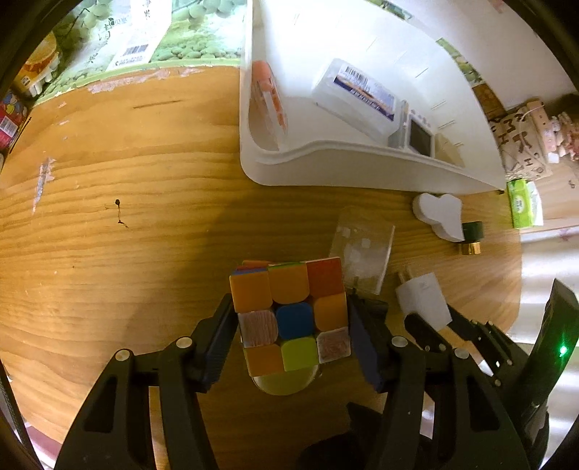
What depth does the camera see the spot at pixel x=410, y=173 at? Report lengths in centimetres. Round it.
approximately 14 cm
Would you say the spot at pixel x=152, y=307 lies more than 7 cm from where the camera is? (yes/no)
yes
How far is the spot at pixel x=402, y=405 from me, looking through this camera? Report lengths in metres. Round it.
approximately 0.05 m
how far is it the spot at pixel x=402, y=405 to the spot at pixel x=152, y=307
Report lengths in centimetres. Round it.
approximately 16 cm
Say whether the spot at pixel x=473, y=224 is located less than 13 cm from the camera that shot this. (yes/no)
no
